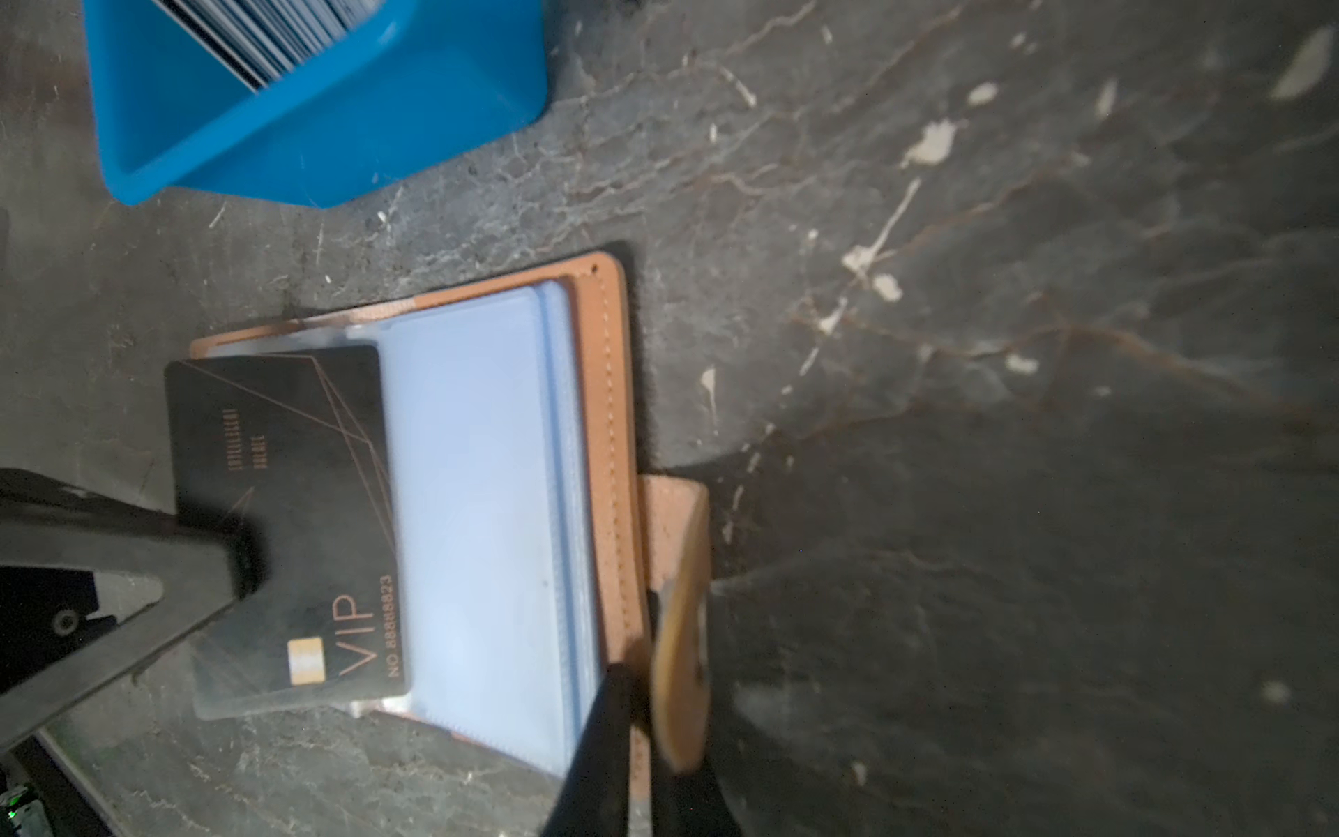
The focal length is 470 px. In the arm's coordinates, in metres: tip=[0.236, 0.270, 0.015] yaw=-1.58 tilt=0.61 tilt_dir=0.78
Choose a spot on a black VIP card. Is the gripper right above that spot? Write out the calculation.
Black VIP card: at (276, 423)
Spot straight below the gripper: (647, 674)
Error right in the picture ≈ -0.095 m
Error up in the picture ≈ 0.049 m
Picture right, in the arm's axes = (cos(yaw), sin(yaw)) = (cos(-1.58), sin(-1.58)) = (-0.009, -1.000)
Picture up, in the arm's axes = (-sin(yaw), cos(yaw)) = (1.000, -0.009)
Move = error right × picture right + error up × picture up = -0.095 × (-0.009, -1.000) + 0.049 × (1.000, -0.009) = (0.050, 0.095) m
Target = tip + move = (0.236, 0.270) + (0.050, 0.095) = (0.286, 0.365) m
Distance to move = √(0.050² + 0.095²) = 0.107 m
Lined up (within 0.02 m)? 0.107 ≥ 0.02, so no
